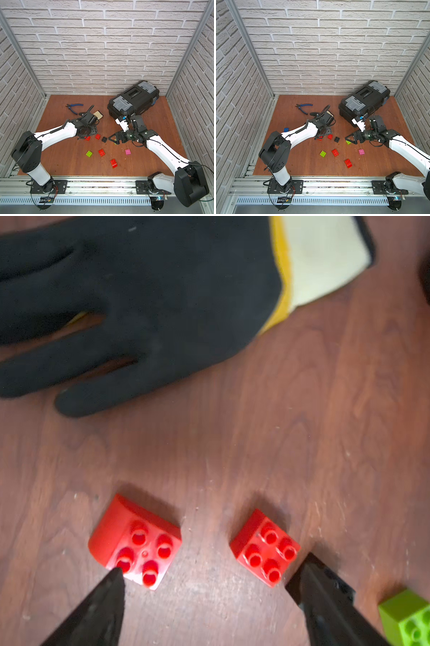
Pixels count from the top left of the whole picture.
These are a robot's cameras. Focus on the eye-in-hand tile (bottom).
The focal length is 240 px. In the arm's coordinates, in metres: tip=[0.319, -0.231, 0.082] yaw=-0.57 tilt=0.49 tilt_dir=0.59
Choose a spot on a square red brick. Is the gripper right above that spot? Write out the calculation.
Square red brick: pixel (265, 551)
Spot straight below the gripper: (194, 514)
Offset right in the picture ≈ 0.043 m
Offset up in the picture ≈ -0.019 m
Picture right, in the arm's axes = (cos(yaw), sin(yaw)) = (cos(-0.57), sin(-0.57)) = (0.842, -0.540)
Picture up, in the arm's axes = (-sin(yaw), cos(yaw)) = (0.540, 0.842)
Move = offset right × picture right + offset up × picture up = 0.043 × (0.842, -0.540) + (-0.019) × (0.540, 0.842) = (0.026, -0.039) m
Target = tip + move = (0.319, -0.231) + (0.026, -0.039) = (0.345, -0.270) m
Length of the move = √(0.026² + (-0.039)²) = 0.047 m
Lined up (within 0.02 m)? 0.047 ≥ 0.02, so no
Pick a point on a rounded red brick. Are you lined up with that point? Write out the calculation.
Rounded red brick: pixel (138, 544)
Spot straight below the gripper: (194, 514)
Offset right in the picture ≈ -0.034 m
Offset up in the picture ≈ -0.005 m
Picture right, in the arm's axes = (cos(yaw), sin(yaw)) = (cos(-0.57), sin(-0.57)) = (0.842, -0.540)
Picture up, in the arm's axes = (-sin(yaw), cos(yaw)) = (0.540, 0.842)
Move = offset right × picture right + offset up × picture up = -0.034 × (0.842, -0.540) + (-0.005) × (0.540, 0.842) = (-0.031, 0.014) m
Target = tip + move = (0.319, -0.231) + (-0.031, 0.014) = (0.288, -0.217) m
Length of the move = √((-0.031)² + 0.014²) = 0.034 m
Lined up (within 0.02 m)? 0.034 ≥ 0.02, so no
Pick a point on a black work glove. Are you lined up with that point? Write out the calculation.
Black work glove: pixel (156, 302)
Spot straight below the gripper: (194, 514)
Offset right in the picture ≈ -0.024 m
Offset up in the picture ≈ 0.122 m
Picture right, in the arm's axes = (cos(yaw), sin(yaw)) = (cos(-0.57), sin(-0.57)) = (0.842, -0.540)
Picture up, in the arm's axes = (-sin(yaw), cos(yaw)) = (0.540, 0.842)
Move = offset right × picture right + offset up × picture up = -0.024 × (0.842, -0.540) + 0.122 × (0.540, 0.842) = (0.046, 0.116) m
Target = tip + move = (0.319, -0.231) + (0.046, 0.116) = (0.365, -0.115) m
Length of the move = √(0.046² + 0.116²) = 0.125 m
Lined up (within 0.02 m)? 0.125 ≥ 0.02, so no
